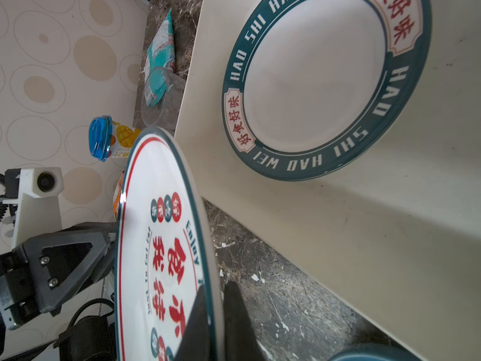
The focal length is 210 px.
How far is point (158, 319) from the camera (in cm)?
16.0
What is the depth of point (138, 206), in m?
0.19
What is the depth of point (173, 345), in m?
0.14
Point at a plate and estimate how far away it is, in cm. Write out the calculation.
Location: (328, 59)
Opposite edges: (223, 82), (416, 82)
Span in pixels = 416 − 223 = 193 px
True span ≈ 19.4 cm
Distance = focal length × true span ÷ span in pixels = 210 × 19.4 ÷ 193 = 21.1 cm
